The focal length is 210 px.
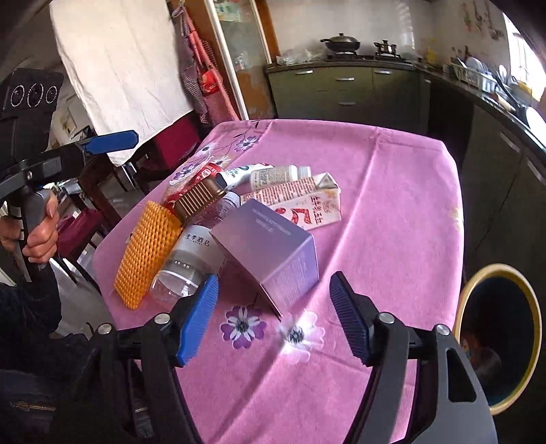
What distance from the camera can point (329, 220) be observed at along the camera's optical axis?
255 millimetres

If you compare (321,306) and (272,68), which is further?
(272,68)

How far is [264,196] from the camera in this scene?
0.246 metres

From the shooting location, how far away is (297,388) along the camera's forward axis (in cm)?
14.2

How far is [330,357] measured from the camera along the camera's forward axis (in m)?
0.155

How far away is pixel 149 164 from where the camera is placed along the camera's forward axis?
1416 mm

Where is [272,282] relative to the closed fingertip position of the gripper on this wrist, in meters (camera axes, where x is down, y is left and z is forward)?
(0.006, 0.000, 0.021)

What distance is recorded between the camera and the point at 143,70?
2.510 feet

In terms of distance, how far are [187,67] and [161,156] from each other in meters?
0.629

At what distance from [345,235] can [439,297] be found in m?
0.136

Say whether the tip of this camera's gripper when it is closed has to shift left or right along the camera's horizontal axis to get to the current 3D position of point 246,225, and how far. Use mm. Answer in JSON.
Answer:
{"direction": "left", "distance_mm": 22}

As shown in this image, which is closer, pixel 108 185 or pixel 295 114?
pixel 295 114

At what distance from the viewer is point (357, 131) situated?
1.263 ft

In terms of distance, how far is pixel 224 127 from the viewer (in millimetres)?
581

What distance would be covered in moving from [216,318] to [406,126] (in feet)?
6.501

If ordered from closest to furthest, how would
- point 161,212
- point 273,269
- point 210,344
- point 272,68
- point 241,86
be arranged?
point 273,269, point 210,344, point 161,212, point 241,86, point 272,68

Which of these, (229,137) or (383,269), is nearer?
(383,269)

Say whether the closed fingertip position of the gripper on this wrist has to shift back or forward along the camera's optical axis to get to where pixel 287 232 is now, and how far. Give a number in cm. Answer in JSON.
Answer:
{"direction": "forward", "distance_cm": 3.5}

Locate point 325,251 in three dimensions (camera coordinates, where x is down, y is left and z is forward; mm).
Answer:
(30, -62, 236)

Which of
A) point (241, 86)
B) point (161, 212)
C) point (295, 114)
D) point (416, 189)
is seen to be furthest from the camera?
point (295, 114)

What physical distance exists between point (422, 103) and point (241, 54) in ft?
4.707

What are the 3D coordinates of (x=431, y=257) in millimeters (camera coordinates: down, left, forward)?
(37, -186, 189)

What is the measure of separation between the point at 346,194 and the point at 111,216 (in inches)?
68.25

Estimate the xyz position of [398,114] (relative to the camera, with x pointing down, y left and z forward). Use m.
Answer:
(-0.941, -1.091, 1.364)

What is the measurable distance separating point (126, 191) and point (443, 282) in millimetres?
3109

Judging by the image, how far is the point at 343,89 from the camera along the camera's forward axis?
1398 millimetres

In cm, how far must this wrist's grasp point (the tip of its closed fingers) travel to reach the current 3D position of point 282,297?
5.2
